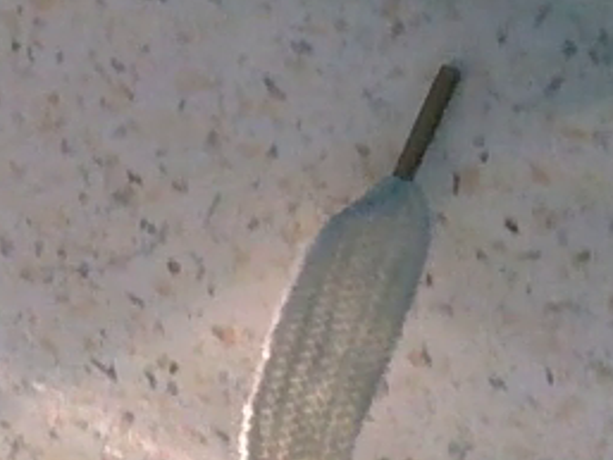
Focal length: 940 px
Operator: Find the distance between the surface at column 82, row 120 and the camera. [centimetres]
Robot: approx. 14.9 centimetres
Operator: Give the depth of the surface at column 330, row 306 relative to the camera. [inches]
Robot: approx. 5.8 inches
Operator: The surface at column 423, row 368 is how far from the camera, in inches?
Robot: approx. 5.8 inches
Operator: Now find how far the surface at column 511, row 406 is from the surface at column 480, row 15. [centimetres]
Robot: approx. 5.8 centimetres
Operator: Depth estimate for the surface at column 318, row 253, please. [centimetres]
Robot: approx. 14.7 centimetres
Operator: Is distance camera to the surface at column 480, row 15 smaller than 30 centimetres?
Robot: yes
